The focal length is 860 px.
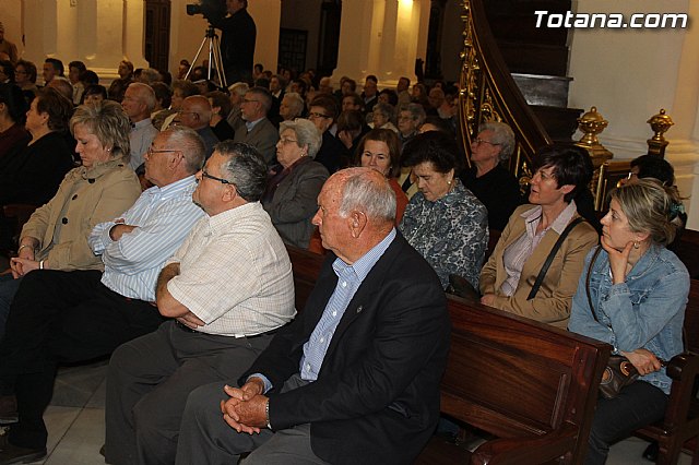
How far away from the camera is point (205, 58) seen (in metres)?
17.7

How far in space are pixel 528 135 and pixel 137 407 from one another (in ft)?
10.9

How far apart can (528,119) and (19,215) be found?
3213 millimetres

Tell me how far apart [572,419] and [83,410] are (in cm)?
246

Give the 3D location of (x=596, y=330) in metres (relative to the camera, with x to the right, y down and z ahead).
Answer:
(0.96, 0.38, 3.34)

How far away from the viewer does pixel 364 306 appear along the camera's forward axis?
2664 mm

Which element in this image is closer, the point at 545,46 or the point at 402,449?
the point at 402,449

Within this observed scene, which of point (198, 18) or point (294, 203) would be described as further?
point (198, 18)

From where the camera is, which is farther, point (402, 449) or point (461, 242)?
point (461, 242)

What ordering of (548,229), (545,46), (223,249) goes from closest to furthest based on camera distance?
(223,249) → (548,229) → (545,46)

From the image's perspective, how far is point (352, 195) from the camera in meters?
2.71

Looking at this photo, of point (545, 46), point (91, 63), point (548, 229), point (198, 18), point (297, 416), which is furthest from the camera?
point (198, 18)

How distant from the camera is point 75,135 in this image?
14.3ft

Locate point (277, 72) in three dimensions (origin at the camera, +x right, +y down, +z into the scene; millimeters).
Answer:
(-1729, -3868, 20828)

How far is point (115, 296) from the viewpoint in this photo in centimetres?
384

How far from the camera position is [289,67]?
23.9 metres

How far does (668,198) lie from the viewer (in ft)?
10.5

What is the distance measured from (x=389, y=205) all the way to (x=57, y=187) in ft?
11.3

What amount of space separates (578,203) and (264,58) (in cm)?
1640

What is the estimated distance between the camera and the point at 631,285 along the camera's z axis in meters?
3.23

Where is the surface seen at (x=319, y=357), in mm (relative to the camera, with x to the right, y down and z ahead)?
(-100, 415, 2859)

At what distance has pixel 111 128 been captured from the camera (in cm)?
434

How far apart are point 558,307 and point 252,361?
1319 mm
